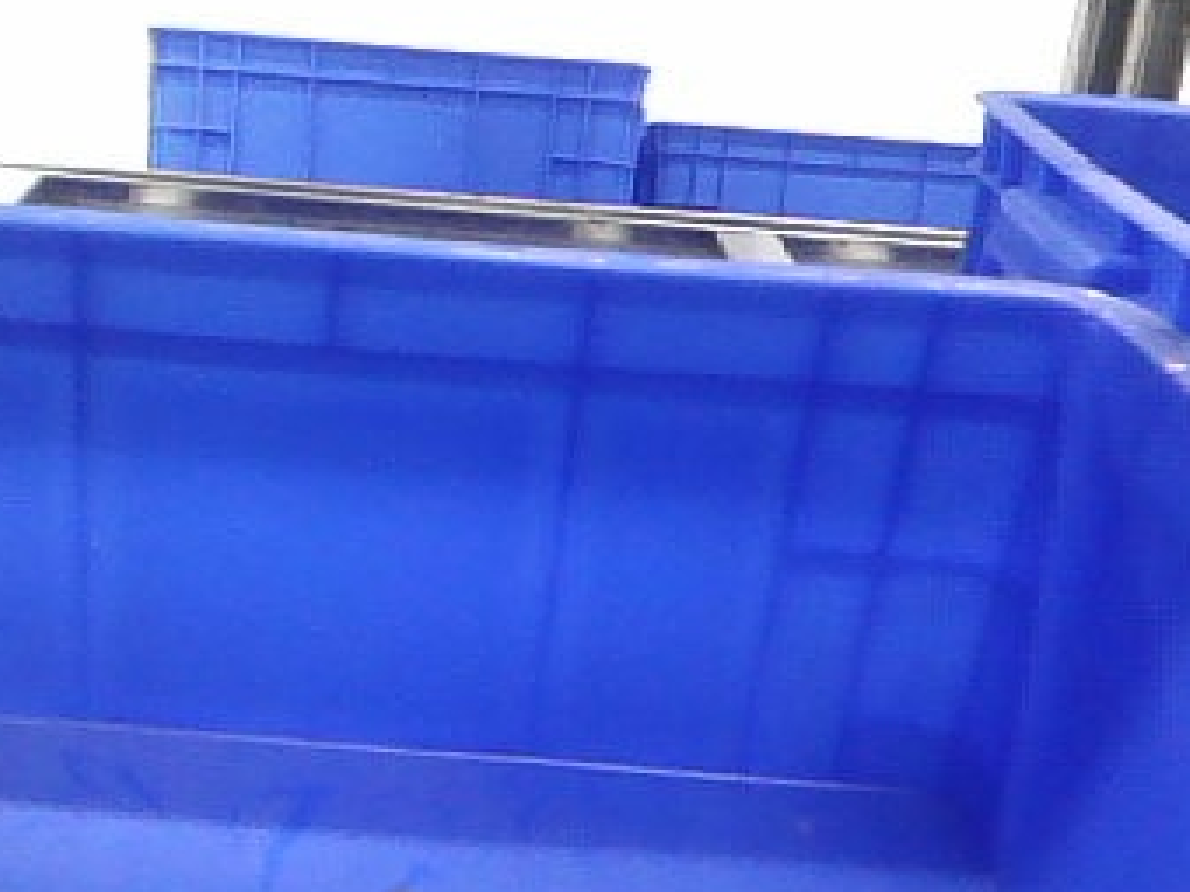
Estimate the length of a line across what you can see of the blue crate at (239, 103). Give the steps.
Physical span ≈ 39.6 cm
Edge pixels: (150, 98), (639, 135)
Span in pixels = √((639 - 150)² + (135 - 98)²) = 490 px
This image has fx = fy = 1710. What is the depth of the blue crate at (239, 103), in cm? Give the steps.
Depth = focal length · physical span / span in pixels = 1710 · 39.6 / 490 = 138.2 cm
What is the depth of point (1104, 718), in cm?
42.2
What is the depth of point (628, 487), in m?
0.478
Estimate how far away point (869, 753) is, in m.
0.510
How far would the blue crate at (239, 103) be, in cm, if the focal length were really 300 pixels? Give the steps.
Depth = focal length · physical span / span in pixels = 300 · 39.6 / 490 = 24.2 cm
